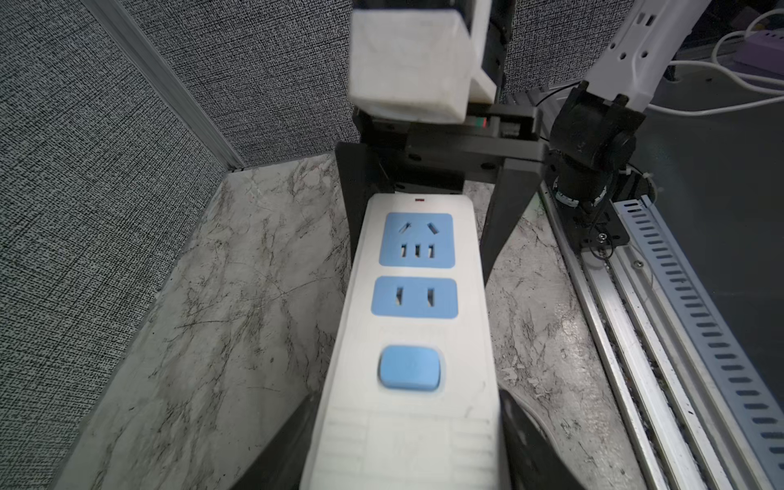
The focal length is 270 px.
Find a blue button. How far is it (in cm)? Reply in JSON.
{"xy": [409, 366], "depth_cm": 9.3}
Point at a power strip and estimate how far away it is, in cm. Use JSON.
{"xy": [406, 429], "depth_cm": 8.2}
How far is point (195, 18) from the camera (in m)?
0.509
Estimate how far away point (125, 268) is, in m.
0.488
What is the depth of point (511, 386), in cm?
30.9
